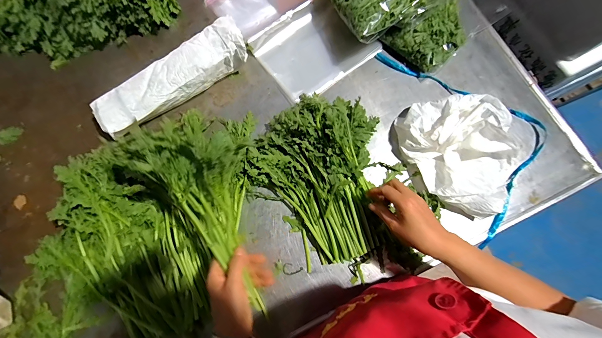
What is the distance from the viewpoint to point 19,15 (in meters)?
0.57

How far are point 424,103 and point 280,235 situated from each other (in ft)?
1.35

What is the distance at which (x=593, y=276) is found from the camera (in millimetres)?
1212

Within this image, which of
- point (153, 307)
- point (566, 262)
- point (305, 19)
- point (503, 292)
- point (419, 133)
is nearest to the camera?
point (503, 292)

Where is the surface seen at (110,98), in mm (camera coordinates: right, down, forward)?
(-378, -140, 528)

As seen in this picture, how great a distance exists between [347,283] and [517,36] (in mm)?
800

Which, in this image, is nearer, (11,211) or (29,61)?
(11,211)

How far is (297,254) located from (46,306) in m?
0.46

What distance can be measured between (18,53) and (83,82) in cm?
17.9

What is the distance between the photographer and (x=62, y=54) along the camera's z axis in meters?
0.60

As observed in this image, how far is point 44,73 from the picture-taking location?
1.973 feet

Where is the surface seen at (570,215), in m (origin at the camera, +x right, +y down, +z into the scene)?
(1.265, 0.219, 1.250)

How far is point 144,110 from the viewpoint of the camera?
0.54 m

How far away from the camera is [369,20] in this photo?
20.44 inches

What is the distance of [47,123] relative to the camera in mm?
584

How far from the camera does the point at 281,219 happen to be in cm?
52.0

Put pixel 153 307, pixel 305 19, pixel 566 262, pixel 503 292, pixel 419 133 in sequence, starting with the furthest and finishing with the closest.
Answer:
pixel 566 262, pixel 305 19, pixel 419 133, pixel 153 307, pixel 503 292

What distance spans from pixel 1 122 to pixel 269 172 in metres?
0.60

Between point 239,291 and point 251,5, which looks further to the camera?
point 251,5

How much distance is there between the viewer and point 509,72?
580 millimetres

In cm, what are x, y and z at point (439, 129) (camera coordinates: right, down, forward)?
(25.4, -7.3, 49.0)

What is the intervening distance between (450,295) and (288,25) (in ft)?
1.99

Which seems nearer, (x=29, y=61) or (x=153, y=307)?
(x=153, y=307)
